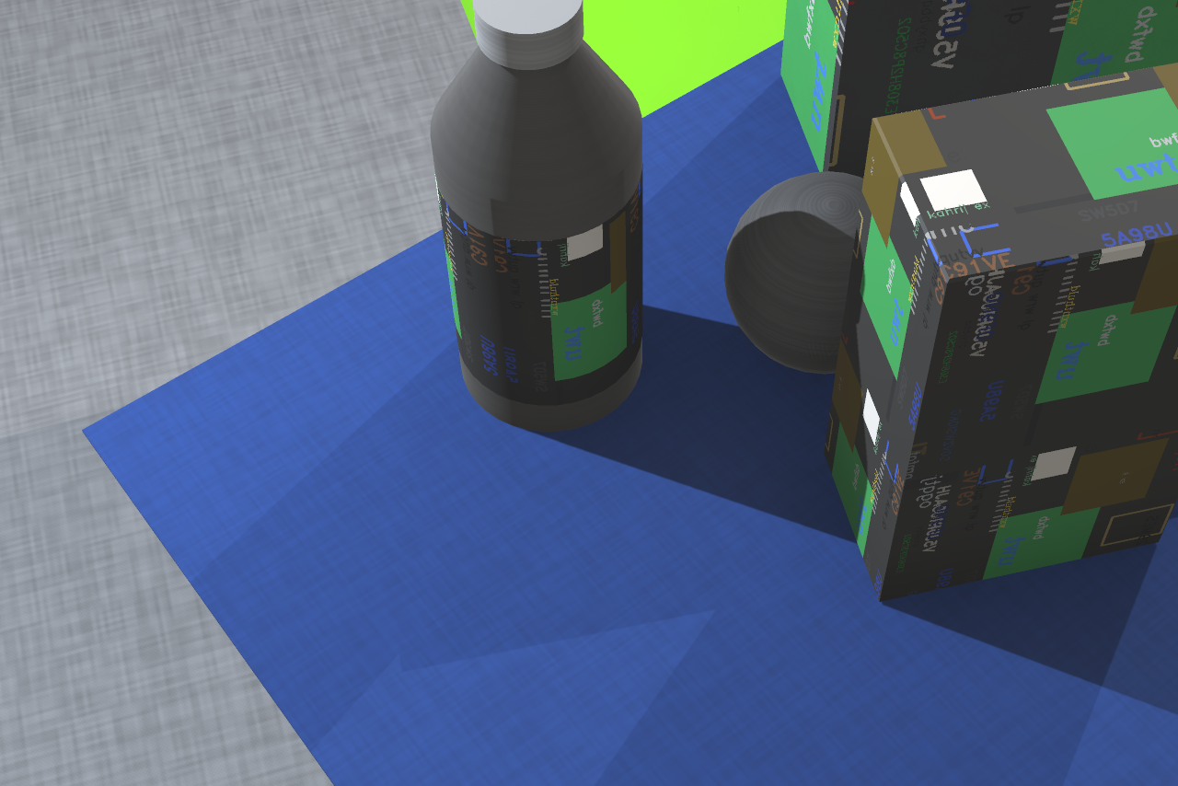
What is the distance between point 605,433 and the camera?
600 mm

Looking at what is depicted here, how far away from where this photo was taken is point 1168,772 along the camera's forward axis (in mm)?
524

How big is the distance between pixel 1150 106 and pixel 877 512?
14.5 cm

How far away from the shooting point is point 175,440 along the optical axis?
0.603 m

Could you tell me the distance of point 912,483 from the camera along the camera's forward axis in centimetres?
50.6

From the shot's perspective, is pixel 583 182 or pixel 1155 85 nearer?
pixel 1155 85

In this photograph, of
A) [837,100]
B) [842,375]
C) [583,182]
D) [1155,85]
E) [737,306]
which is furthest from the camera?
[837,100]

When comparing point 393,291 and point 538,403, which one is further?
point 393,291

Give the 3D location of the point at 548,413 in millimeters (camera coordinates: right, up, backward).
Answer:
(-14, -7, -593)

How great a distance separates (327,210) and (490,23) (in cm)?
108.3

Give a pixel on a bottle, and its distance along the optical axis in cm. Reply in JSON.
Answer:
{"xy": [542, 218], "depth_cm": 51.6}

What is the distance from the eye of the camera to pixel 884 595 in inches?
21.91

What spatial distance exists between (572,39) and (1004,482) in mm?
176

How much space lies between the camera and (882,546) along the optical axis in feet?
1.779

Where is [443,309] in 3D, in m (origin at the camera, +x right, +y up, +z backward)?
(-0.051, 0.029, -0.633)

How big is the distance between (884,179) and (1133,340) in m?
0.079

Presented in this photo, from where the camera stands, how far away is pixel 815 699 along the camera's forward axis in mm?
541

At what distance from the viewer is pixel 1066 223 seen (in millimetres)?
444
